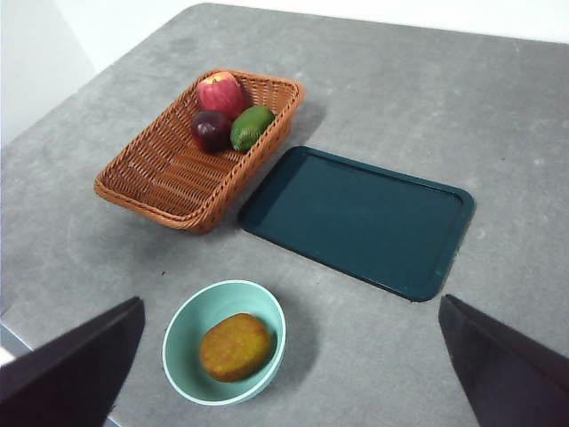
**Would the wicker basket at (170, 177) fit inside a box that only just holds the golden oval fruit?**
no

**Would it be a mistake to say the flat dark plate at (359, 219) is bigger than the golden oval fruit?**
no

